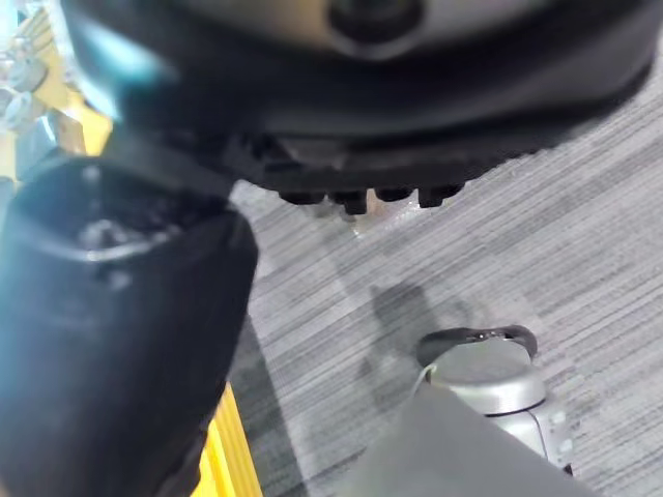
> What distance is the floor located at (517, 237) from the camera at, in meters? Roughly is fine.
Somewhere near 0.55 m.
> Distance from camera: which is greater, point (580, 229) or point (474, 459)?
It's point (580, 229).
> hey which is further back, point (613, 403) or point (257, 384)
Farther: point (257, 384)
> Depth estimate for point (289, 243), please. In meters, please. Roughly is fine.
That's 0.66 m.
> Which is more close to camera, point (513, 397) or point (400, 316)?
Point (513, 397).
